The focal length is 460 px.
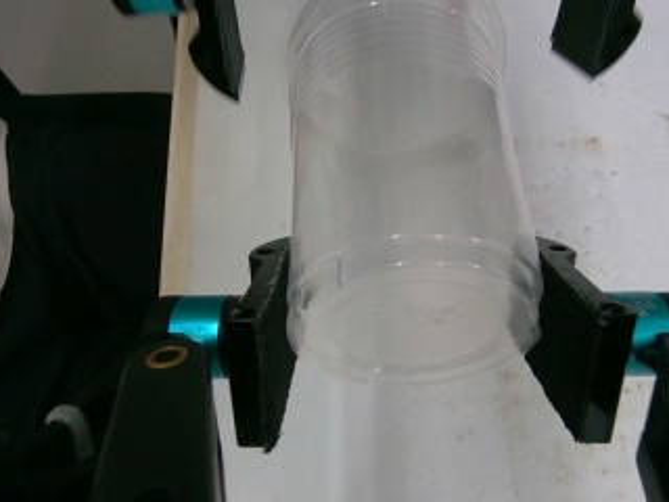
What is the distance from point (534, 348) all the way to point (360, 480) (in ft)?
0.405

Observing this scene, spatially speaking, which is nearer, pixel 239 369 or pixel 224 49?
pixel 239 369

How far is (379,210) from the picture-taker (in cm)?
8.7

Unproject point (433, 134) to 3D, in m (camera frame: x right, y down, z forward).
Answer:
(0.021, -0.024, 0.094)

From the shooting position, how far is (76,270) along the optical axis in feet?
1.144

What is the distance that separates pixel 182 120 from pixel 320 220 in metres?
0.179

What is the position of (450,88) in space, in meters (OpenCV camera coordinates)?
(0.027, -0.038, 0.104)

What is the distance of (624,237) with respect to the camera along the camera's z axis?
0.219m

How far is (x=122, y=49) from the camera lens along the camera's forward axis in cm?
99.2

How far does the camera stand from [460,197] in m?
0.088

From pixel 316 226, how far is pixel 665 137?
0.239 meters

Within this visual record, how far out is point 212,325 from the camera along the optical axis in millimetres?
80

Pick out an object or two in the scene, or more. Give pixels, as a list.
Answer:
- clear plastic cup (402, 199)

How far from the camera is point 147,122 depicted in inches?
17.88

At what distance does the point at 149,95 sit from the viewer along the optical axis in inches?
19.12

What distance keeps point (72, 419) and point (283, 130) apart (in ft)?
0.631

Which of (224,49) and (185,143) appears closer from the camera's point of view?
(224,49)

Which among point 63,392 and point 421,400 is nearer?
point 421,400
